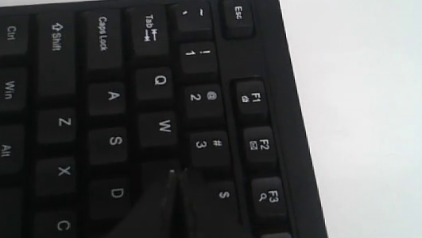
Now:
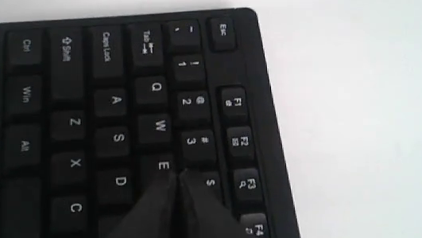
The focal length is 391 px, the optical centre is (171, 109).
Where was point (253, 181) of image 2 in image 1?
[275, 193]
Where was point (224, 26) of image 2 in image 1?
[240, 9]
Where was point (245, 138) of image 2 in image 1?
[266, 141]
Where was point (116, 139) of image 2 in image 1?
[112, 142]
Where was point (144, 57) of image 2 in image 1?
[146, 46]
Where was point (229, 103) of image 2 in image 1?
[245, 99]
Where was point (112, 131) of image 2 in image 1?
[108, 133]
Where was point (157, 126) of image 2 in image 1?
[161, 127]
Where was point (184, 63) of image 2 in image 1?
[193, 52]
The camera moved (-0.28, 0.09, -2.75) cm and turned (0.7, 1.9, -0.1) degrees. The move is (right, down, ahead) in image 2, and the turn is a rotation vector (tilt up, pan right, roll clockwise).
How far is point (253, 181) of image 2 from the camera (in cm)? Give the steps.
Match in image 1: (275, 193)
Lens distortion: small
Corrected for the turn = (275, 193) rotated by (-0.7, -1.9, 0.1) degrees = (261, 197)
Parallax in y = 197 − 181 = 16 px
Pixels from centre = 197 − 109 = 88 px
Depth = (focal length × move down − pixels from centre × move ahead) ÷ parallax = (391 × 0.09 − 88 × (-2.75)) ÷ 16 = (35.19 − (-242)) ÷ 16 = 277.19 ÷ 16 = 17.3 cm
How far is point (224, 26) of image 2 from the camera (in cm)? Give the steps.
Match in image 1: (240, 9)
Lens distortion: small
Corrected for the turn = (240, 9) rotated by (-0.7, -1.9, 0.1) degrees = (227, 15)
Parallax in y = 15 − 26 = -11 px
Pixels from centre = 15 − 109 = -94 px
Depth = (focal length × move down − pixels from centre × move ahead) ÷ parallax = (391 × 0.09 − (-94) × (-2.75)) ÷ (-11) = (35.19 − 258.5) ÷ (-11) = -223.31 ÷ (-11) = 20.3 cm
